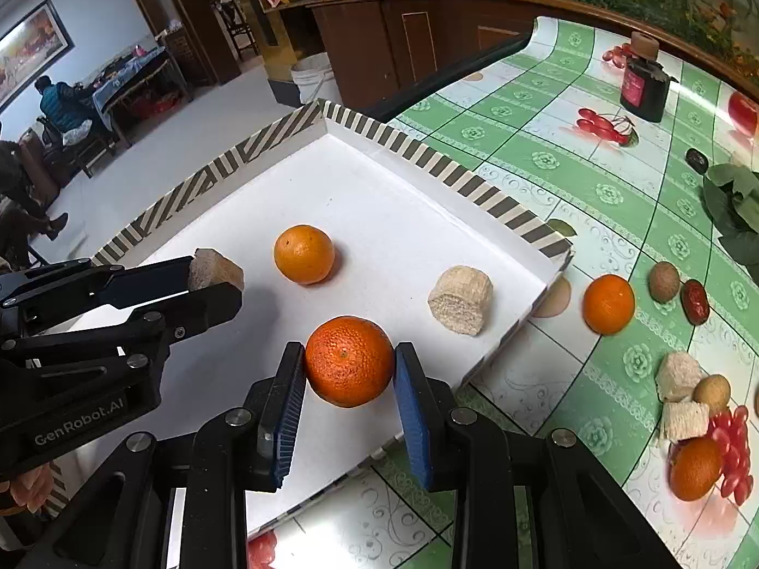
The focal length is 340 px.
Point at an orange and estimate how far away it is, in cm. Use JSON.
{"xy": [347, 353], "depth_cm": 10.8}
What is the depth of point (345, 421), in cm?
14.8
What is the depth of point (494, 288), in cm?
16.8
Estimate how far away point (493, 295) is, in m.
0.17
